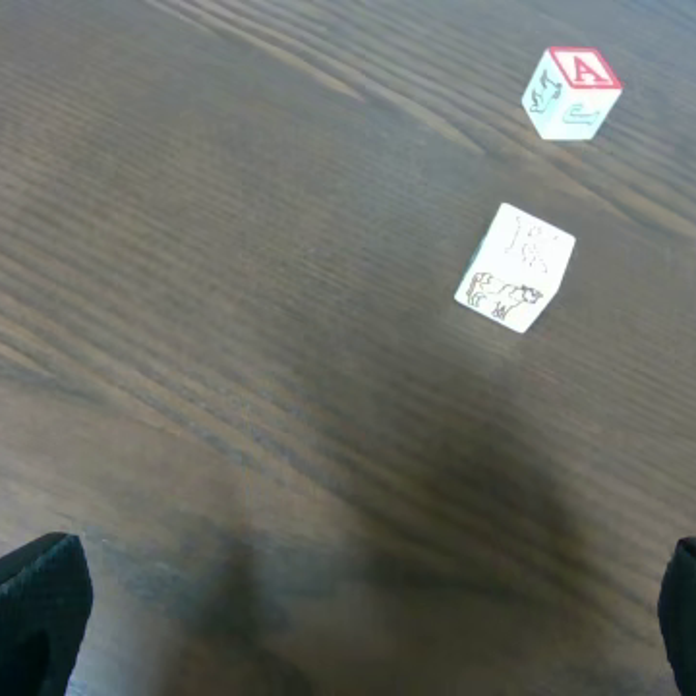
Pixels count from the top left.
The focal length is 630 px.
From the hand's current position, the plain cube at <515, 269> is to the right.
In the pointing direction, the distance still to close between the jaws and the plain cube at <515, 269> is 13.8 centimetres.
